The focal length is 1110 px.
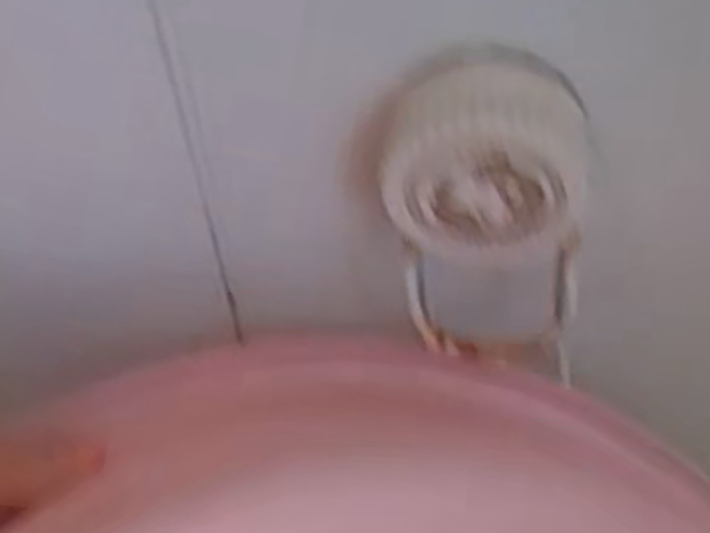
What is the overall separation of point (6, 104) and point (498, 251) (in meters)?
0.15

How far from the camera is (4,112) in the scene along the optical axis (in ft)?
1.15

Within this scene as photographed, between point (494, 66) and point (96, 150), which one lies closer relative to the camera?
point (494, 66)

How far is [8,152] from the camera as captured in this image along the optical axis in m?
0.36

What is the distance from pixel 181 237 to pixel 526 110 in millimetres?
139

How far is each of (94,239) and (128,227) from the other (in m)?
0.01

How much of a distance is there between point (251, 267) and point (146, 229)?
0.124 ft

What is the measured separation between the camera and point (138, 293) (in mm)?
403

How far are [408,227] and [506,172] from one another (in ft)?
0.12

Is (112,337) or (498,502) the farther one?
(112,337)

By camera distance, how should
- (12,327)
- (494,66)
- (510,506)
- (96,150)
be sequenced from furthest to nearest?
1. (12,327)
2. (96,150)
3. (494,66)
4. (510,506)

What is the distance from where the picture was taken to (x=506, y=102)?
0.30 m

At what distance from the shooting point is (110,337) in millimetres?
414

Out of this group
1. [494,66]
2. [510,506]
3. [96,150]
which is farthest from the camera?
[96,150]

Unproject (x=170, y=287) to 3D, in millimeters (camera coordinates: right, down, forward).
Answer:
(-64, 7, 400)

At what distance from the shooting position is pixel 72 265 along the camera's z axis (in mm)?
395

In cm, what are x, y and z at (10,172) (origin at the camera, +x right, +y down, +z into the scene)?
(-10.8, -3.0, 36.9)

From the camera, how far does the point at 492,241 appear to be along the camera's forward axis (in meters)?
0.32

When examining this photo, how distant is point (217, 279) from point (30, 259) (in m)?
0.06

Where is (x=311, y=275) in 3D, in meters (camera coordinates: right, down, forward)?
(-0.015, 0.003, 0.397)

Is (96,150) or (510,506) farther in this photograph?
(96,150)

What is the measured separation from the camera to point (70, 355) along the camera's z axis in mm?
418

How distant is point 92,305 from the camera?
1.331 feet
